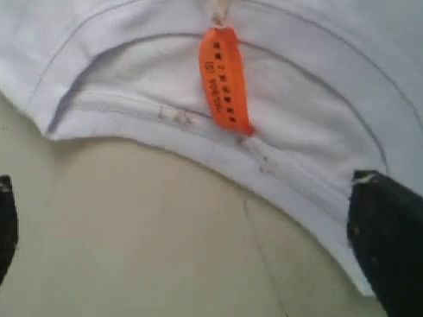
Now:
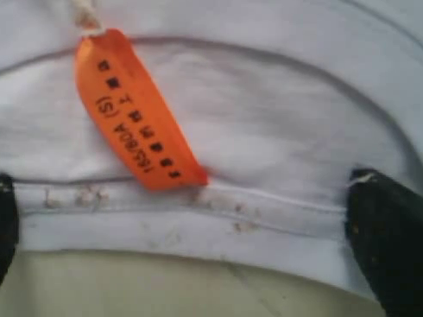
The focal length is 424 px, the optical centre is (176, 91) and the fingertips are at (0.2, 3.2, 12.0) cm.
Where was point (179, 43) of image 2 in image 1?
[266, 53]
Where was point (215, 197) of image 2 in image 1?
[253, 145]
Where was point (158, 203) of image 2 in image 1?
[220, 137]
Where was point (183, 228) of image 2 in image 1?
[229, 158]
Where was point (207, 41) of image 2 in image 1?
[282, 57]
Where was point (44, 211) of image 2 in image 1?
[157, 119]
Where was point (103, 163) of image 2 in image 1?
[198, 102]
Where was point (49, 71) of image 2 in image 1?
[191, 43]
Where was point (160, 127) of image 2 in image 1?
[234, 90]
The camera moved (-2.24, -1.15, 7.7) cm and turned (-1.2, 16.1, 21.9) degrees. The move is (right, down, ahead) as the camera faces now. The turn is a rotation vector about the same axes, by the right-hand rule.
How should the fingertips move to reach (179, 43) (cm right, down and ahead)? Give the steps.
Same point in image 1: (266, 53)
Lens distortion: small
Without the rotation = (266, 53) rotated by (1.2, -16.1, -21.9) degrees = (126, 37)
Disparity in x = 126 - 179 = -53 px
Pixels from centre = 126 - 176 = -50 px
Depth = (focal length * move right - pixels from centre * move ahead) / disparity = (424 * (-2.24) - (-50) * 7.7) / (-53) = (-949.76 - (-385)) / (-53) = -564.76 / (-53) = 10.7 cm
Right of the camera = (x - centre x) * depth / focal length = (179 - 176) * 10.7 / 424 = 0.1 cm
Down from the camera = (y - centre y) * depth / focal length = (43 - 91) * 10.7 / 424 = -1.2 cm
Offset = (right, down, depth) - fingertips = (0.1, -1.2, 10.7) - (0.2, 3.2, 12.0) = (-0.1, -4.4, -1.3) cm
Between the fingers? no
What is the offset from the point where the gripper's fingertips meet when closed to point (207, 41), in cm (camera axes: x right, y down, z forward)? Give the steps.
Same point in image 1: (282, 57)
Lens distortion: small
Without the rotation = (282, 57) rotated by (1.2, -16.1, -21.9) degrees = (142, 35)
Disparity in x = 142 - 207 = -65 px
Pixels from centre = 142 - 176 = -34 px
Depth = (focal length * move right - pixels from centre * move ahead) / disparity = (424 * (-2.24) - (-34) * 7.7) / (-65) = (-949.76 - (-261.8)) / (-65) = -687.96 / (-65) = 10.6 cm
Right of the camera = (x - centre x) * depth / focal length = (207 - 176) * 10.6 / 424 = 0.8 cm
Down from the camera = (y - centre y) * depth / focal length = (41 - 91) * 10.6 / 424 = -1.2 cm
Offset = (right, down, depth) - fingertips = (0.8, -1.2, 10.6) - (0.2, 3.2, 12.0) = (0.6, -4.4, -1.4) cm
Between the fingers? no
